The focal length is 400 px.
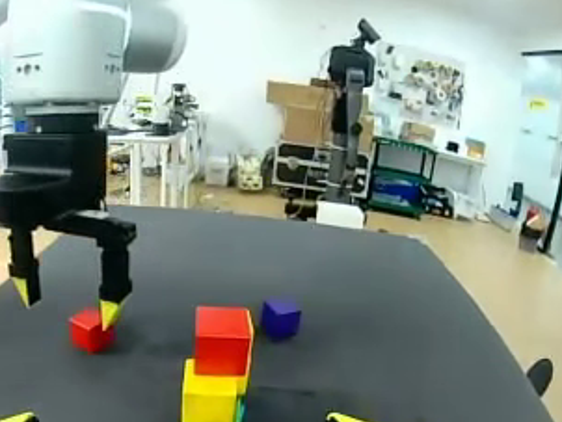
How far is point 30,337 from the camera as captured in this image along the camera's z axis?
325mm

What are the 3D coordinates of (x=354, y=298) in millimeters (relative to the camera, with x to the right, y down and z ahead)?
(101, 113, 514)

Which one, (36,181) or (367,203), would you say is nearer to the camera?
(36,181)

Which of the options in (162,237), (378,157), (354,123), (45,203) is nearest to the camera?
(45,203)

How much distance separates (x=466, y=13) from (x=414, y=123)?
6.015 ft

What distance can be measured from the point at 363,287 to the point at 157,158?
3335 millimetres

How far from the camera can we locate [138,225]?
26.36 inches

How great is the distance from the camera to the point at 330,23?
436.2 centimetres

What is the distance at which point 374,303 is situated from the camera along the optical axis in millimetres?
506

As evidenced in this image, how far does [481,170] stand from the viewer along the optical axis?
190.40 inches

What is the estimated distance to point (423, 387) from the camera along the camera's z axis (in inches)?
13.87

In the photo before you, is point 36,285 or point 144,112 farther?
point 144,112

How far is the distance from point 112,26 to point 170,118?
6.742 ft

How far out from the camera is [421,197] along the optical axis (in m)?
4.367

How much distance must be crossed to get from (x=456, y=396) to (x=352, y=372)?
0.386ft

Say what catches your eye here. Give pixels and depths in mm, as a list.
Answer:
- purple cube [278,320]: 398 mm
- loose red cube [88,329]: 317 mm

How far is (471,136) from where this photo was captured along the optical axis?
475.2cm

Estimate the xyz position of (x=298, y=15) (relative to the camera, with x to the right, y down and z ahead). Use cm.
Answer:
(31.6, -234.2, 431.1)
